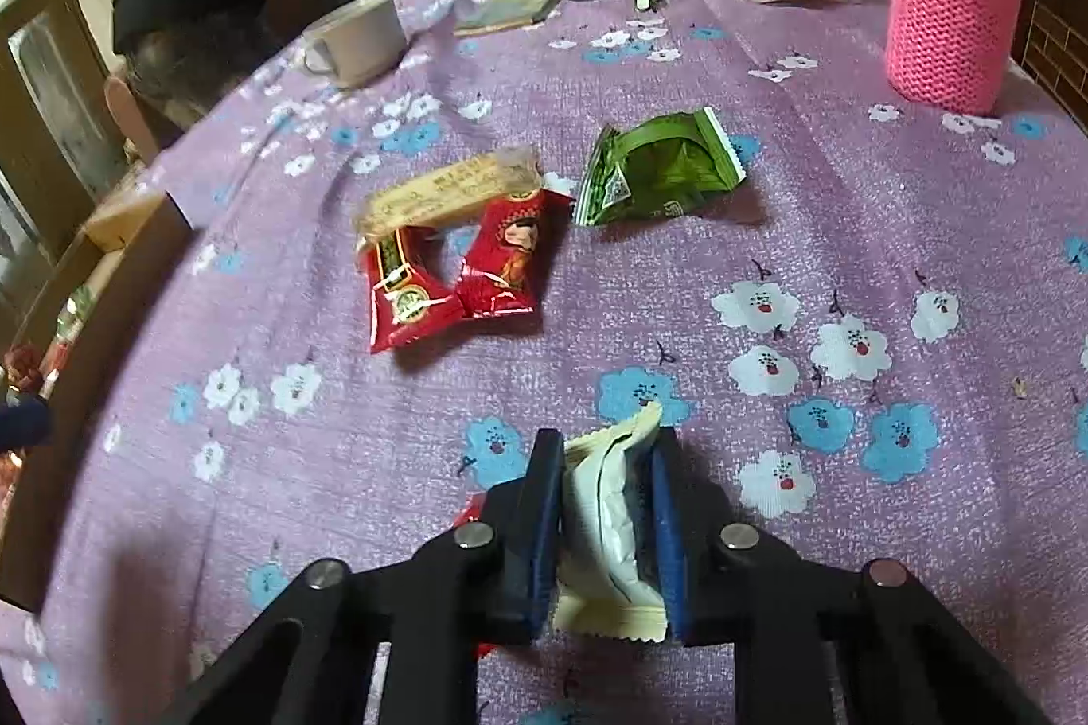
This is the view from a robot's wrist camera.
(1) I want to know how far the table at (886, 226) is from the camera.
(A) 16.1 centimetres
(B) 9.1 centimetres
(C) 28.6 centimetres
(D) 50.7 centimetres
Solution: A
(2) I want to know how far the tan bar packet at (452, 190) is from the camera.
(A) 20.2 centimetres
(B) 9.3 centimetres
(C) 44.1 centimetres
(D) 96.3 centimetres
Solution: A
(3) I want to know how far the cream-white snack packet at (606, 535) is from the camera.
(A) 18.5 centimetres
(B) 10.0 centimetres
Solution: B
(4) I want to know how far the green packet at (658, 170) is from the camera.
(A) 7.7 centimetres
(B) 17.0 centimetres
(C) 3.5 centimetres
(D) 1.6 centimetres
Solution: B
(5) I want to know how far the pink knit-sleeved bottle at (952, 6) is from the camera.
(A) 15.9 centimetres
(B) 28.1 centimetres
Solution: A
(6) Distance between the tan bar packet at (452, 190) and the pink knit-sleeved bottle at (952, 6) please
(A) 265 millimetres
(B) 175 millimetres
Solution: A
